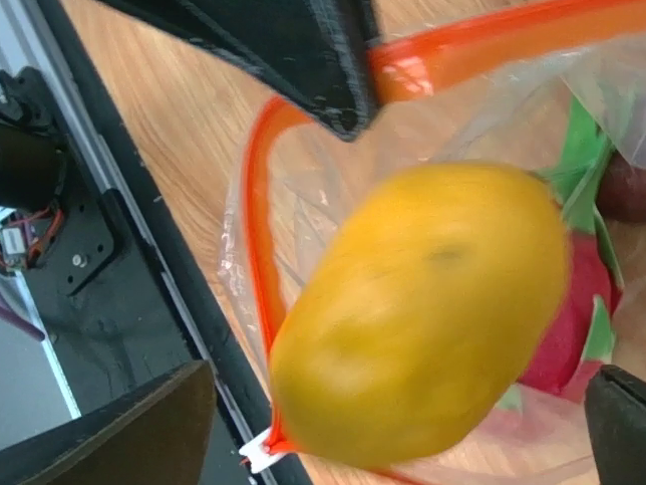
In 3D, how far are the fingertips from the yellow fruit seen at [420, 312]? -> My estimate: 2.0 centimetres.
